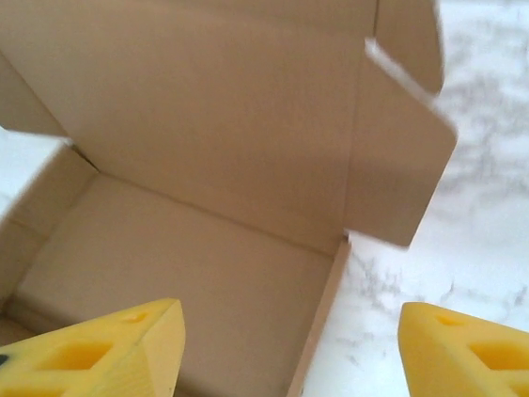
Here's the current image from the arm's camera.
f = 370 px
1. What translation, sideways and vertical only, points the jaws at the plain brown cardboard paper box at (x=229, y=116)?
0.038 meters left, 0.012 meters up
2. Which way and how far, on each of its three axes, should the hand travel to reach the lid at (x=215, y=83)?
0.043 meters left, 0.033 meters up, 0.136 meters forward
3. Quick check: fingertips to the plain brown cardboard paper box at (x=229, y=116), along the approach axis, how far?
approx. 0.146 meters
